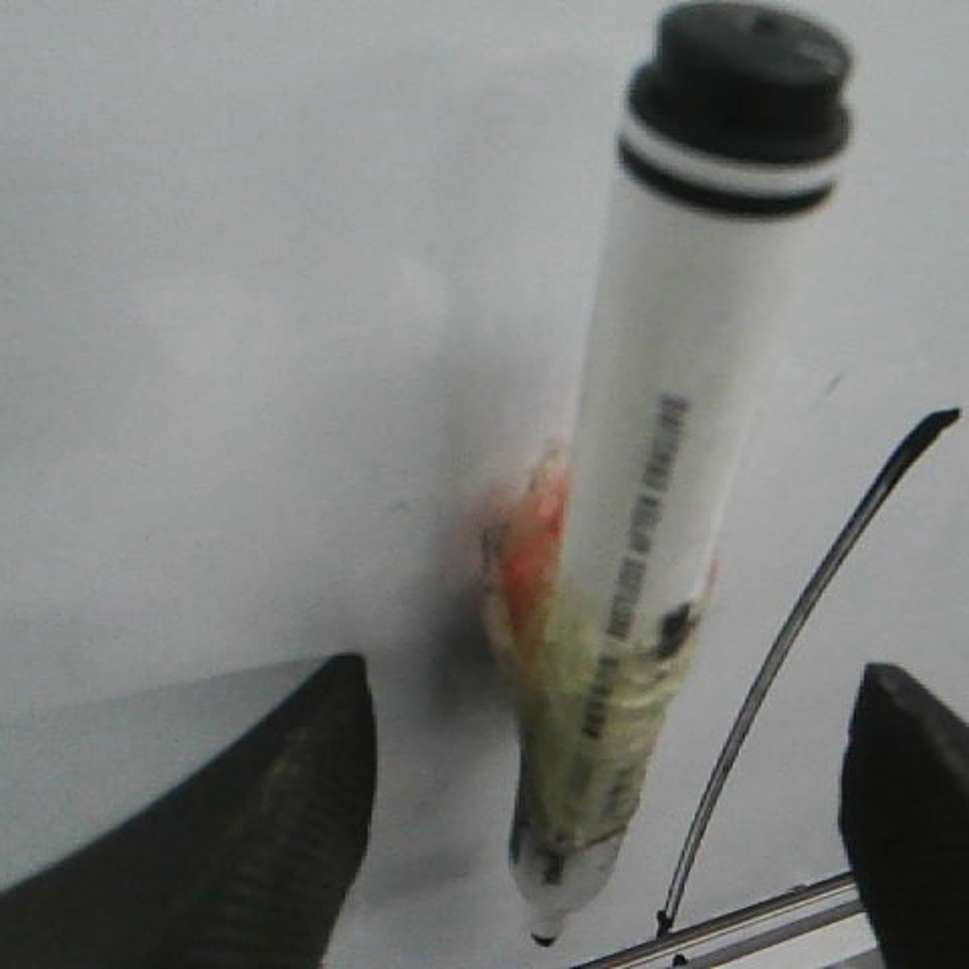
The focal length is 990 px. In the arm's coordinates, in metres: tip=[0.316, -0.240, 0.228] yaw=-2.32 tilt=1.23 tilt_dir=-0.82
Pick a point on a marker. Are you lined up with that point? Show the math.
Marker: pixel (731, 140)
Where the gripper would land if it went straight down: (611, 727)
Gap right in the image ≈ -0.009 m (as if seen from straight overhead; perspective puts the point's pixel right of the landing spot)
Gap up in the image ≈ -0.002 m
Image right, in the arm's axes = (cos(yaw), sin(yaw)) = (cos(-2.32), sin(-2.32)) = (-0.681, -0.732)
Image up, in the arm's axes = (-sin(yaw), cos(yaw)) = (0.732, -0.681)
Move = gap right * image right + gap up * image up = -0.009 * (-0.681, -0.732) + (-0.002) * (0.732, -0.681) = (0.005, 0.008) m
Target = tip + move = (0.316, -0.240) + (0.005, 0.008) = (0.321, -0.232) m
Distance to move = sqrt(0.005^2 + 0.008^2) = 0.009 m
Lined up (within 0.02 m)? 0.009 < 0.02, so yes
